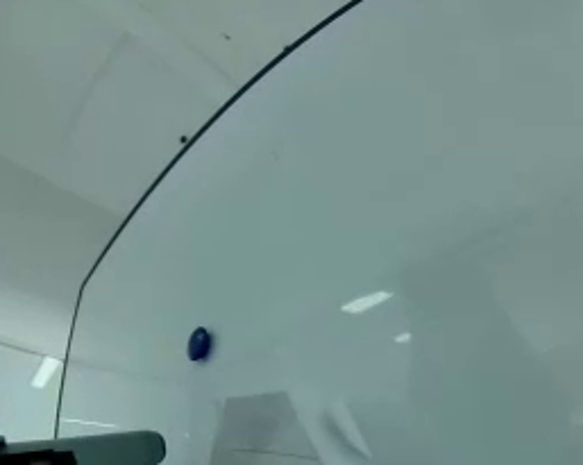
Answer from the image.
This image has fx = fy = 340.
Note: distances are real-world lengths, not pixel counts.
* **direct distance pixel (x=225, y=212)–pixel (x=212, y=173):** 9 centimetres.
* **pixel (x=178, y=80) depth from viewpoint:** 242 centimetres.
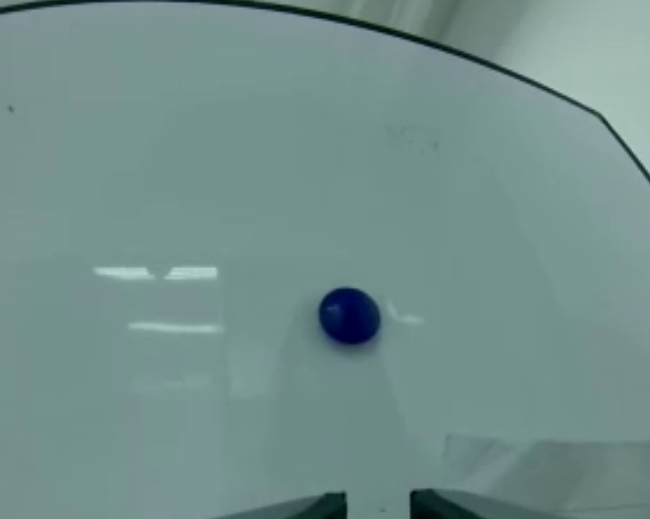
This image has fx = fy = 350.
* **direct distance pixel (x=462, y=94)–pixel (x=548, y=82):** 139 centimetres.
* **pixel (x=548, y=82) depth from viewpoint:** 126 centimetres.
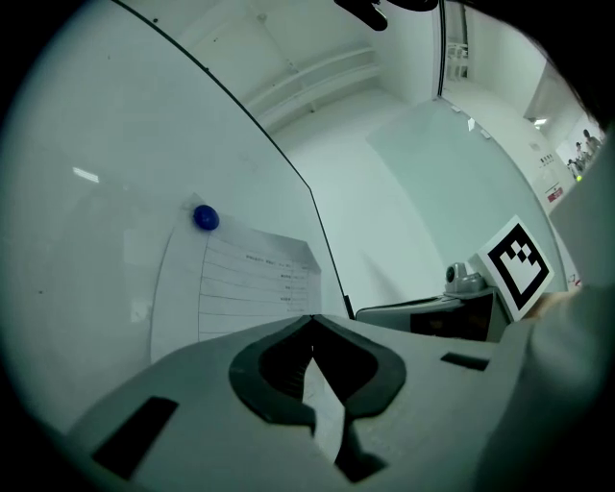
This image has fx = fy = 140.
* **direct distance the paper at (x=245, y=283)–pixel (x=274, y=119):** 223 centimetres.
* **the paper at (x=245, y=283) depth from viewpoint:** 16 centimetres.
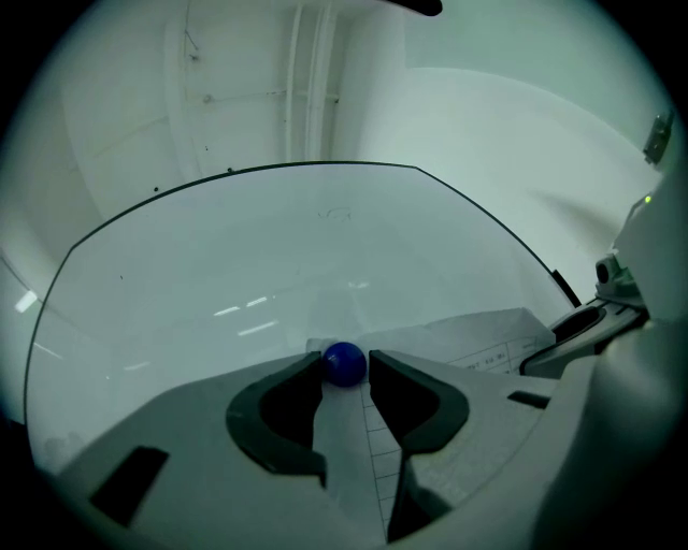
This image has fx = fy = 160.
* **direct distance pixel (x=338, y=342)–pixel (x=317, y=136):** 216 centimetres.
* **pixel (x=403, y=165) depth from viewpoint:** 50 centimetres.
